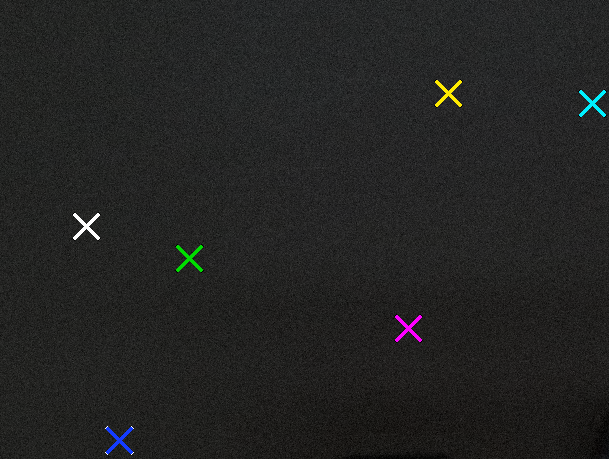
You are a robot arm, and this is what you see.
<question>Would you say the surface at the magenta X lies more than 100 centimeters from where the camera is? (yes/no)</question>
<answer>No.</answer>
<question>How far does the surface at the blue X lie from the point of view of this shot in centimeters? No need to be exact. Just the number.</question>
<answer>57</answer>
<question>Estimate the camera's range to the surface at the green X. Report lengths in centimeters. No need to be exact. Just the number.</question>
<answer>55</answer>
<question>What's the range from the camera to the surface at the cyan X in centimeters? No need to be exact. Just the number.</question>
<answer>51</answer>
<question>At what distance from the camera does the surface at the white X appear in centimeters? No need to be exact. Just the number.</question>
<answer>56</answer>
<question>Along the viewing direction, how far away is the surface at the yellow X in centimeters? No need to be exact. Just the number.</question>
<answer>52</answer>
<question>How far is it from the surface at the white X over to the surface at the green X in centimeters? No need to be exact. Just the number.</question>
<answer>7</answer>
